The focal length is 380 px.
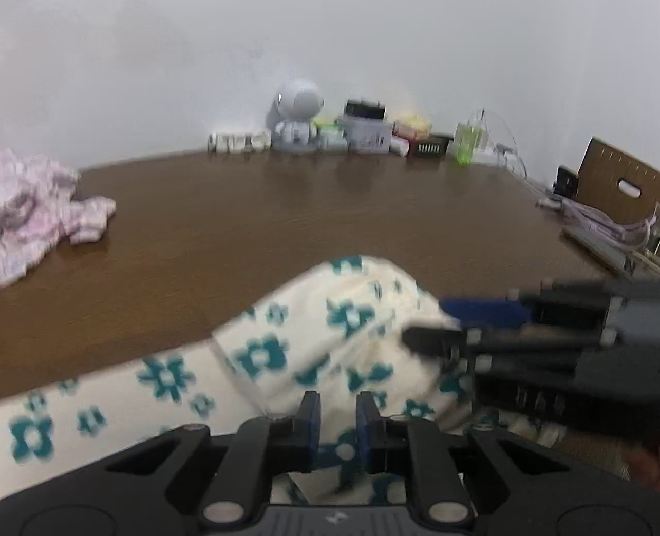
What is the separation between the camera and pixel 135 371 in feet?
0.59

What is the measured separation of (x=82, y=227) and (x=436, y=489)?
36.4 centimetres

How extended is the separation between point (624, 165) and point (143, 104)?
1.34 meters

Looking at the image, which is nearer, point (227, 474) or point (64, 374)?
point (227, 474)

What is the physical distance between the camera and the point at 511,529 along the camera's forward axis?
0.154 feet

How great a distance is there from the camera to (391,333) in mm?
200

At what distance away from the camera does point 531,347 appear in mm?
133

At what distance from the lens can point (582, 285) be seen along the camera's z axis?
0.584ft

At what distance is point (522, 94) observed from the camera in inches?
40.78

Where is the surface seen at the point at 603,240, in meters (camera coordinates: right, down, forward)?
(0.464, -0.062, 0.531)

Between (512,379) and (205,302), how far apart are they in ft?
0.68

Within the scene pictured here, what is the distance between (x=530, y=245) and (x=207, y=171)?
454 mm

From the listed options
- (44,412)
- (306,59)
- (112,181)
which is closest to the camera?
(44,412)

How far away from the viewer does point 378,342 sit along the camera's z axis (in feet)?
0.64

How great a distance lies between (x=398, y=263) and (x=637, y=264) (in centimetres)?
45.5

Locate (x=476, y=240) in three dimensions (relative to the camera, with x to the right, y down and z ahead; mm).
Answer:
(172, -35, 427)

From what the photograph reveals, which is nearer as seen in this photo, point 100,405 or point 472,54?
point 100,405

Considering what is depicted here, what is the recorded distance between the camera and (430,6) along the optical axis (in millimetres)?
718

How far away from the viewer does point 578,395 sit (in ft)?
0.34

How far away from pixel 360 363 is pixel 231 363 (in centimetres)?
6.8

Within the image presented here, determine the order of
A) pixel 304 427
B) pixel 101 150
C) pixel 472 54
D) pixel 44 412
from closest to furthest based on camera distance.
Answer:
pixel 304 427
pixel 44 412
pixel 101 150
pixel 472 54

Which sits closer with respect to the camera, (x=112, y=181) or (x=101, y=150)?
(x=112, y=181)

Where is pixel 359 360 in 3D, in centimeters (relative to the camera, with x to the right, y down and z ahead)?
(1.5, 4.6, 18.8)
